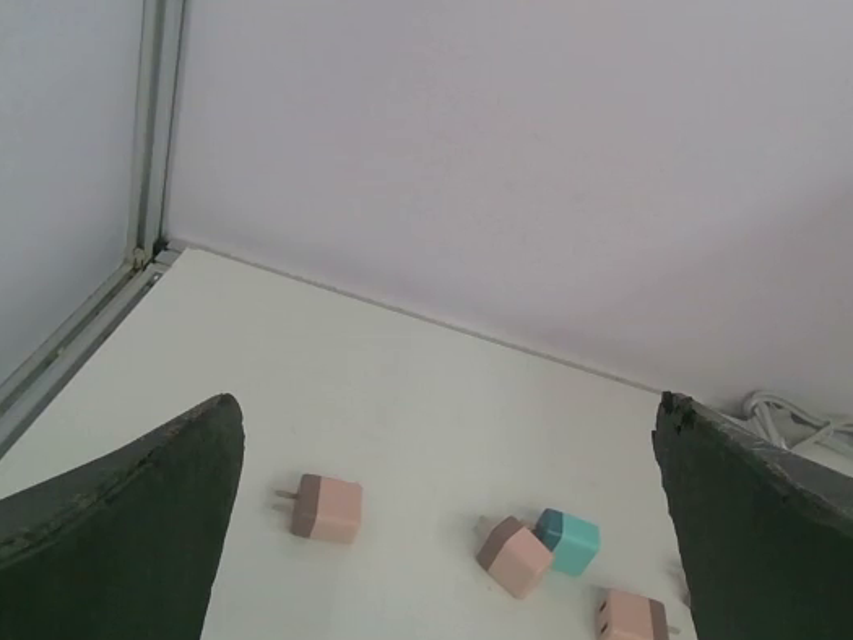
If image x increased to the left instead, would the x of the teal plug located at 569,541 minus the x of the pink plug located at 325,507 be negative or positive?
a. negative b. positive
Answer: a.
If the pink plug located at 325,507 and the teal plug located at 569,541 were packed in a box in reverse order from how the photo shows them, which side would the pink plug located at 325,507 be on, right or left?
a. left b. right
Answer: b.
